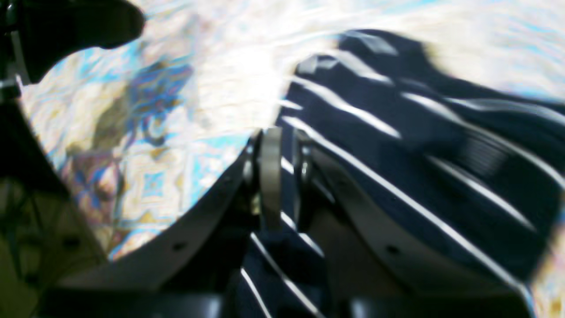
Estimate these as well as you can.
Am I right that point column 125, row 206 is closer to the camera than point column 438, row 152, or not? no
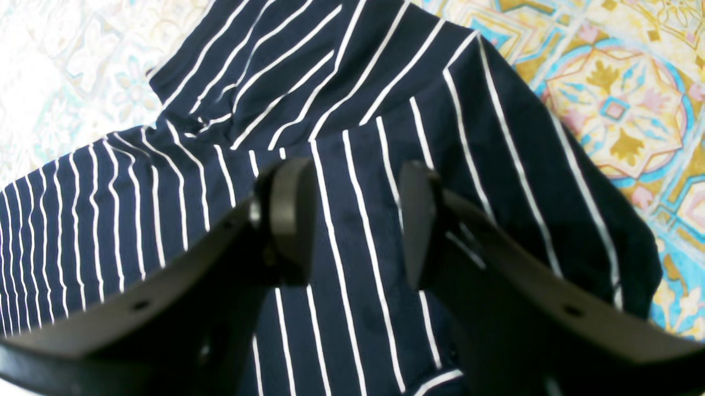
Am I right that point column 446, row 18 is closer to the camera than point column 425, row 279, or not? no
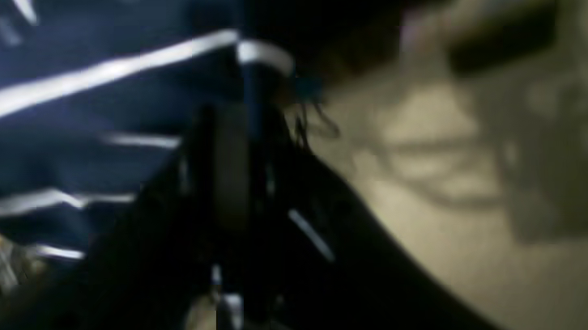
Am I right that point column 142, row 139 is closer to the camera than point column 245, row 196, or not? no
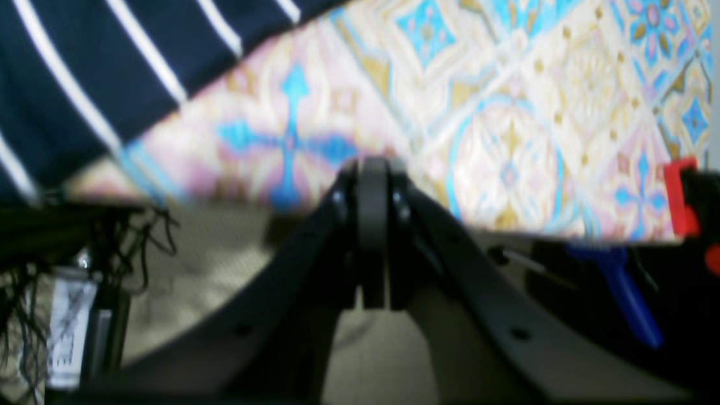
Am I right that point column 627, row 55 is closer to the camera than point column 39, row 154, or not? no
